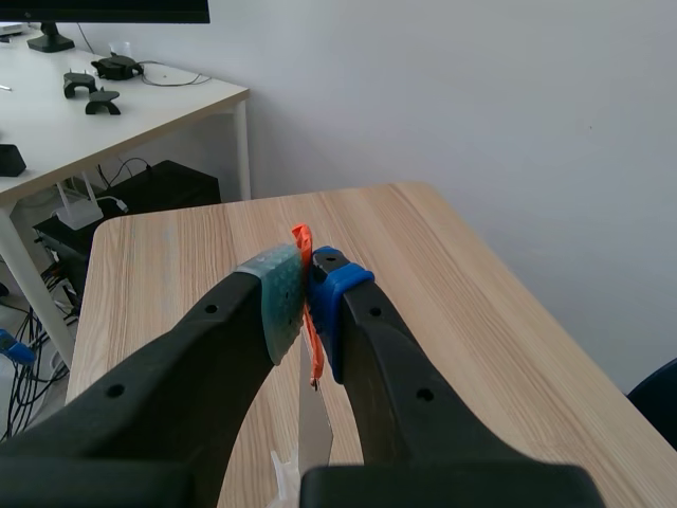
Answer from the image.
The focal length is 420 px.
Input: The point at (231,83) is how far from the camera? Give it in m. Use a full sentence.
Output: From the lens, the point at (231,83) is about 1.208 m away.
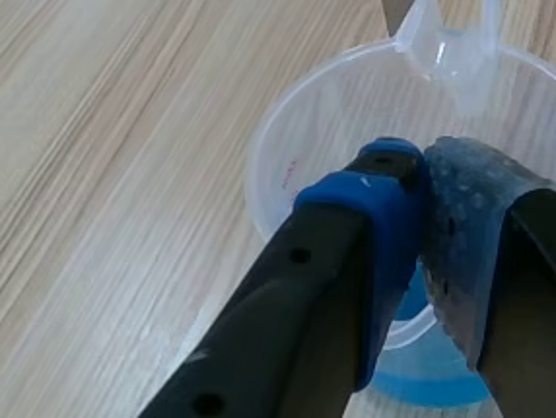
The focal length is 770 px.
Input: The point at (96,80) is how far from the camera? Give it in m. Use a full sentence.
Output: From the lens, the point at (96,80) is about 0.383 m away.
